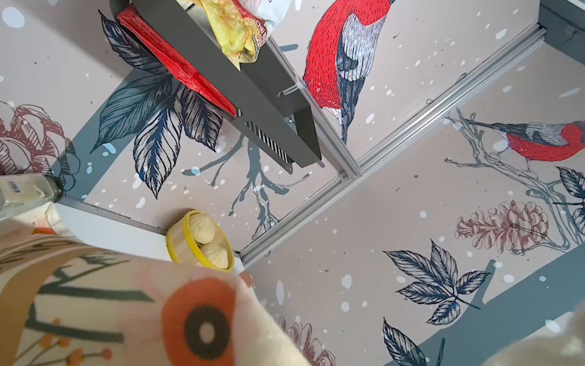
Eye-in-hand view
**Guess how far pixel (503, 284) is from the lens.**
0.805 m.

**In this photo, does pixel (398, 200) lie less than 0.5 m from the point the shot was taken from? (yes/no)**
No.

